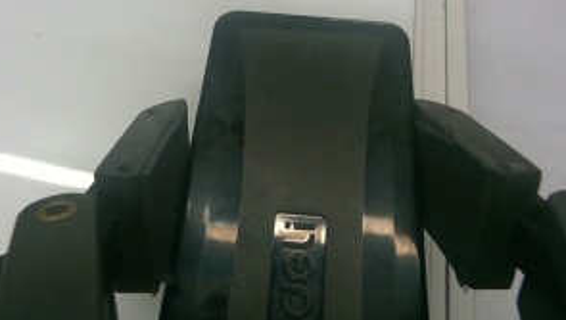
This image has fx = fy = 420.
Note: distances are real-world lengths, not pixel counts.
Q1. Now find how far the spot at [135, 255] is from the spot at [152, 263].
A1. 3 mm

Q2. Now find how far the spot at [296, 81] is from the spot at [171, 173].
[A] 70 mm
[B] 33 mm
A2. B

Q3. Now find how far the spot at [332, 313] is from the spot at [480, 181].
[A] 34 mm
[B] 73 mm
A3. A

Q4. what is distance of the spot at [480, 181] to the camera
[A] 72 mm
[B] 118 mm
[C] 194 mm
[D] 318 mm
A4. A

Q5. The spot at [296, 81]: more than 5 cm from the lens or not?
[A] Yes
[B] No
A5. A

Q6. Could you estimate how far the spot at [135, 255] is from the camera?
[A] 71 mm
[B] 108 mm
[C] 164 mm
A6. A

